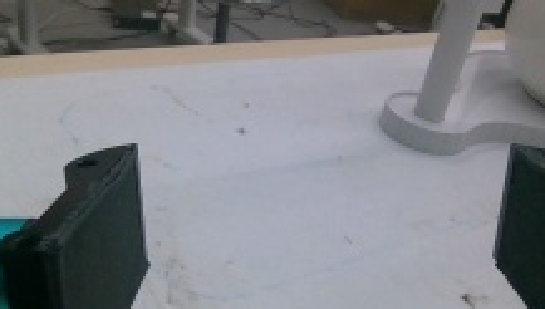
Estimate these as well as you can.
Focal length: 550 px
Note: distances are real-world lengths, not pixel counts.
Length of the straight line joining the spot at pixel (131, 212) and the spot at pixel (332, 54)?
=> 38.6 cm.
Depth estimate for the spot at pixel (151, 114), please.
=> 32.6 cm.
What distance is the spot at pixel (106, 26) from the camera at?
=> 218.1 cm.
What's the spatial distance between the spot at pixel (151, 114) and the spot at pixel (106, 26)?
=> 200.4 cm.
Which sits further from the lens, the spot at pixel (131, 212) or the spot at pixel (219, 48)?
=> The spot at pixel (219, 48).
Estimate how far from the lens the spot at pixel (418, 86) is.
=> 43.3 cm.
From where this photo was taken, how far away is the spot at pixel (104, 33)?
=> 211.4 cm.
